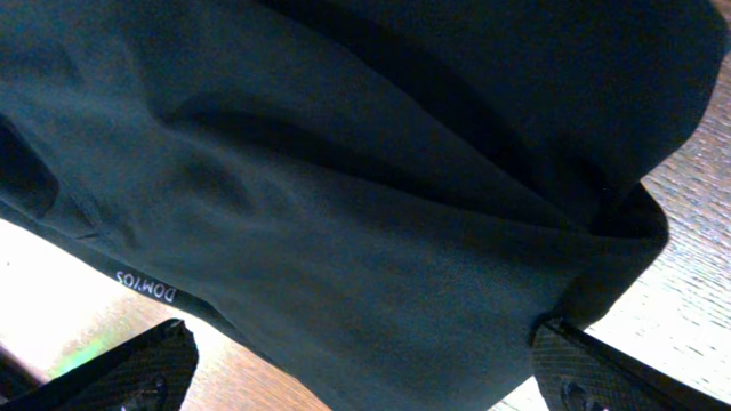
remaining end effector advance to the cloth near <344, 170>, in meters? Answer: About 0.033 meters along the axis.
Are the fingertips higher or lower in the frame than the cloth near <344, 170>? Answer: The fingertips are lower in the frame.
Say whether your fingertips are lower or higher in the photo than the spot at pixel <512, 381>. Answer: The fingertips are higher in the photo.
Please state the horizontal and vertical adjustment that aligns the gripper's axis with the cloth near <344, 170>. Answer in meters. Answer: Move the gripper 0.005 meters to the left and 0.034 meters up.
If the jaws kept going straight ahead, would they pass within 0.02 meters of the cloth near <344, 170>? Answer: No
